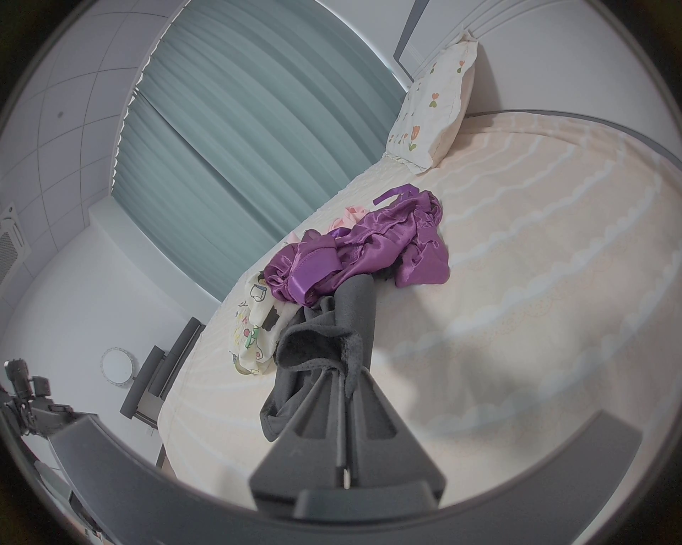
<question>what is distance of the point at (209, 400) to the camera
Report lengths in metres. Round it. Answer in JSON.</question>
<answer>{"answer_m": 0.38}</answer>
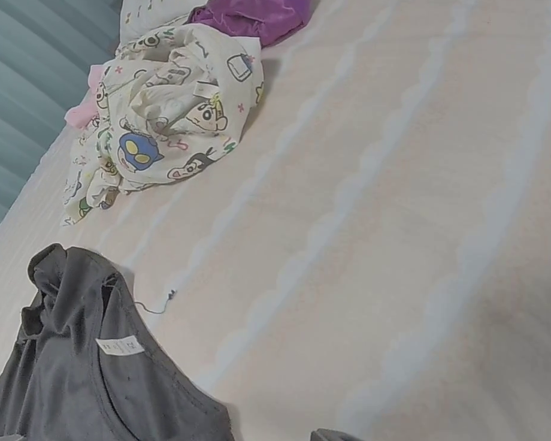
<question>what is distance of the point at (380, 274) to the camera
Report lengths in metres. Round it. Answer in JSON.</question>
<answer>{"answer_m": 0.16}</answer>
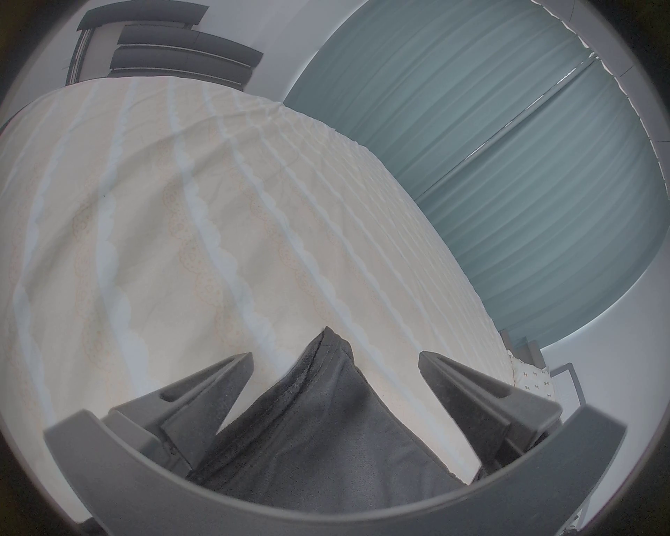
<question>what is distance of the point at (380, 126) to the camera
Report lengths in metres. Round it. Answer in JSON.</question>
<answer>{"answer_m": 1.15}</answer>
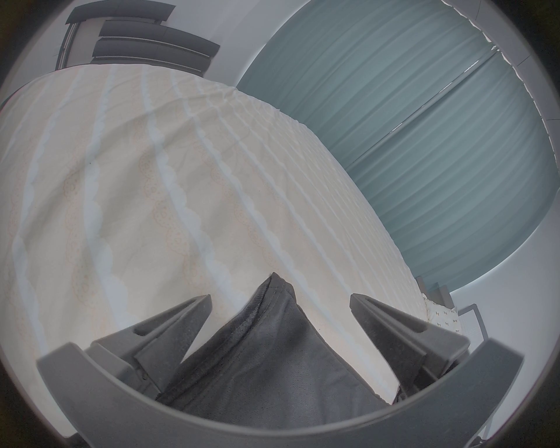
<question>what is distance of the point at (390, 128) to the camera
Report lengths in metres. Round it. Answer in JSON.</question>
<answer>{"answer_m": 0.91}</answer>
